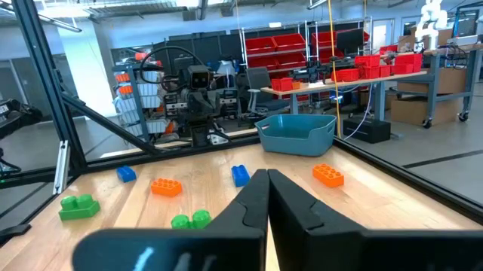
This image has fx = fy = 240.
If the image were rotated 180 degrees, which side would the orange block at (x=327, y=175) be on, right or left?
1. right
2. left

2

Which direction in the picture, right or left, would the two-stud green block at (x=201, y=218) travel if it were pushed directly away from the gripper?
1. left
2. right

1

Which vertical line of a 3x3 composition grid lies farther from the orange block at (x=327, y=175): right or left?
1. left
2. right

1

